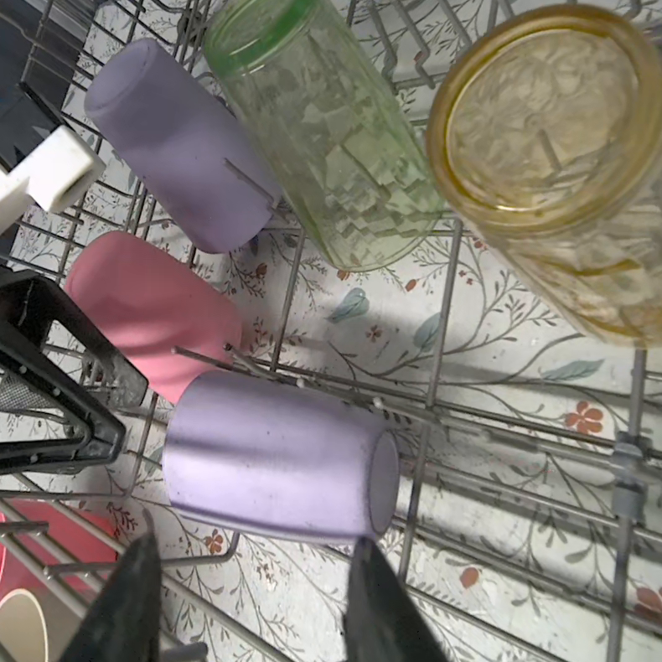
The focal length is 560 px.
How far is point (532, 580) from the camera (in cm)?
26.4
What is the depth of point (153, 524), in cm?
43.2
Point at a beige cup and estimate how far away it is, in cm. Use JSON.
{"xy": [49, 629], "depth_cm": 32.2}
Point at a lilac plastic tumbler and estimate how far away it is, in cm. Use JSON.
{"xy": [167, 123], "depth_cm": 33.4}
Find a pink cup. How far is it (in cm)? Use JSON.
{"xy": [144, 297], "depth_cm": 32.4}
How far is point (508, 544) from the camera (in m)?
0.275
